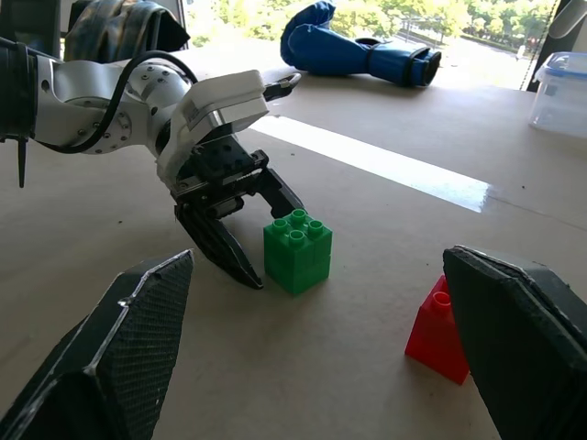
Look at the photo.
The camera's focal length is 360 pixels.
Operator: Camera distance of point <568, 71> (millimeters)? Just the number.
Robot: 419
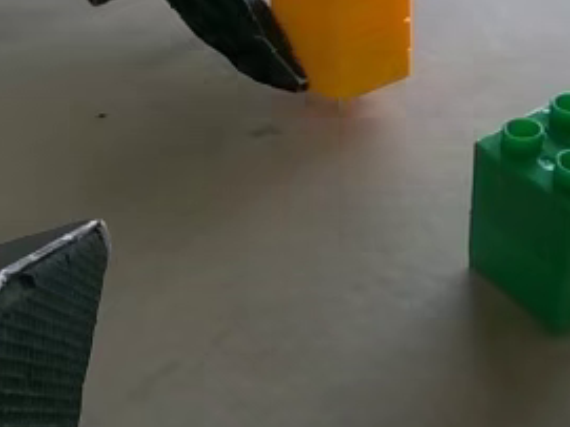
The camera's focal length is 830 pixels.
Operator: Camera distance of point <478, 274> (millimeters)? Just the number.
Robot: 203
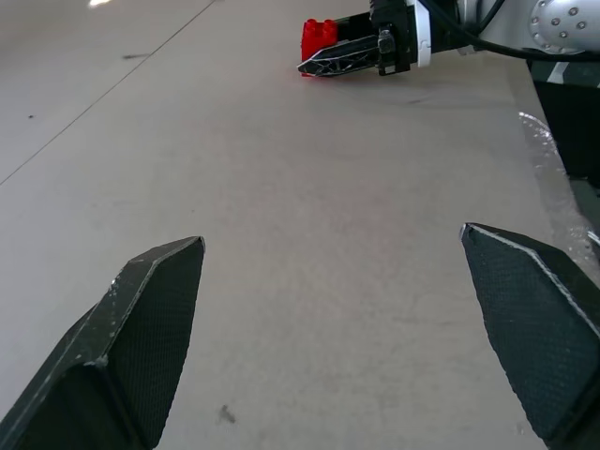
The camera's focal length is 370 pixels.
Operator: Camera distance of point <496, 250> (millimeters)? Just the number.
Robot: 86
